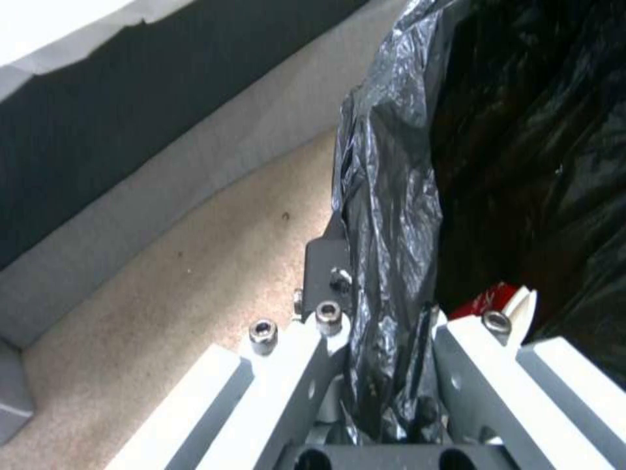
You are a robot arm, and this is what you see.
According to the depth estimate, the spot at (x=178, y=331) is 51.6 centimetres from the camera.
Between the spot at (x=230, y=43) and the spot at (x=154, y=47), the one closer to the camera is the spot at (x=154, y=47).
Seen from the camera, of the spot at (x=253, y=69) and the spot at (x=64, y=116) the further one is the spot at (x=253, y=69).
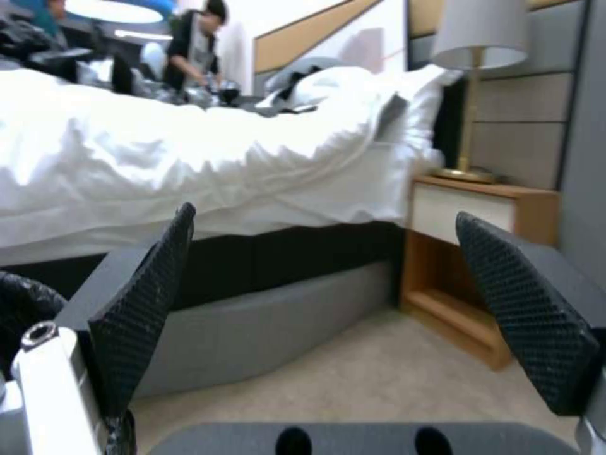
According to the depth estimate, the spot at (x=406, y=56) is 141.4 centimetres from the camera.
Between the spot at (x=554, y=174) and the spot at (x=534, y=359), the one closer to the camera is the spot at (x=534, y=359).
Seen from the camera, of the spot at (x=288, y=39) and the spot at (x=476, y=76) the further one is the spot at (x=288, y=39).
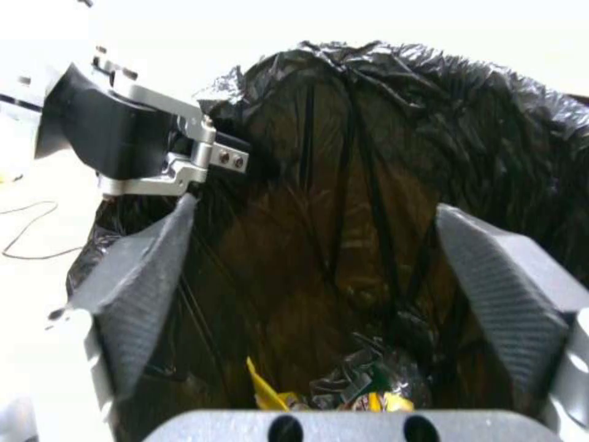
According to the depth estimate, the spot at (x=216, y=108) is 17.3 centimetres from the camera.
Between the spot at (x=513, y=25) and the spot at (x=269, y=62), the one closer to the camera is the spot at (x=269, y=62).
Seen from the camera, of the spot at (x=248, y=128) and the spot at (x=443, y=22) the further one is the spot at (x=443, y=22).
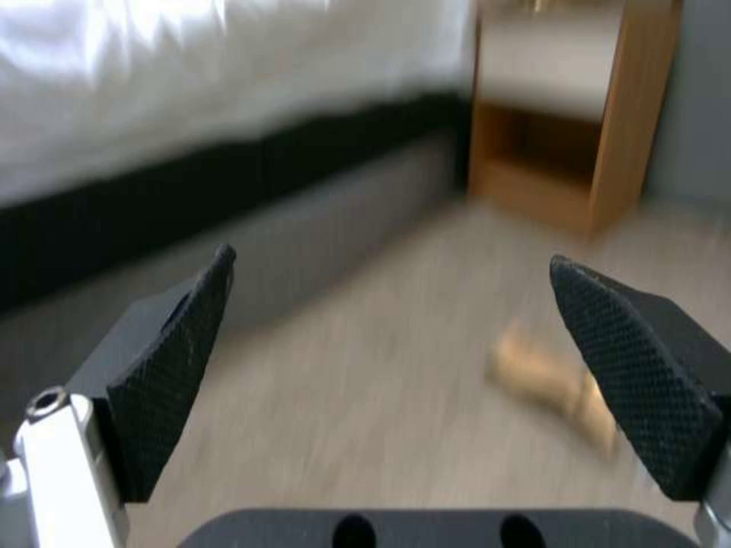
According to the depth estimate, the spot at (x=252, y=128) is 65.5 centimetres from the camera.
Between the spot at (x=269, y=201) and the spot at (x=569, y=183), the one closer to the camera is the spot at (x=269, y=201).
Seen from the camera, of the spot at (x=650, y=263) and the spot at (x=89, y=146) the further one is the spot at (x=650, y=263).
